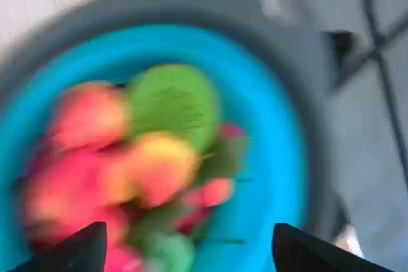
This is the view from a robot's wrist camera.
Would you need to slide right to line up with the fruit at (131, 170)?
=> no
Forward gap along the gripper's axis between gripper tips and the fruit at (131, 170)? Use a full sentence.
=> Looking down the gripper's axis, the fingertips are behind the fruit at (131, 170) by 0.033 meters.
